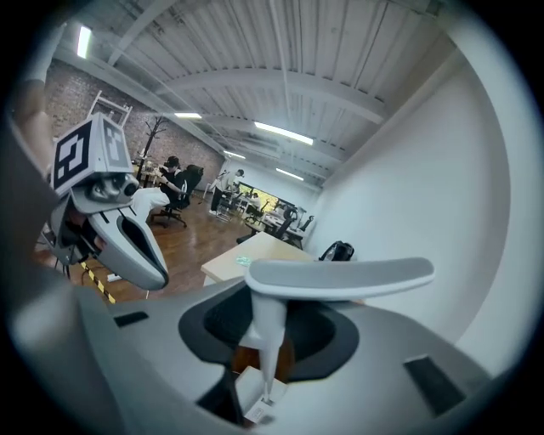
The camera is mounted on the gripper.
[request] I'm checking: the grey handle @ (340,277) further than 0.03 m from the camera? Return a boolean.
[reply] True
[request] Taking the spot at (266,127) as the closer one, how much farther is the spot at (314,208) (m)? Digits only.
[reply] 2.36
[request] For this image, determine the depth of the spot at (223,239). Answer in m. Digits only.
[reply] 2.66
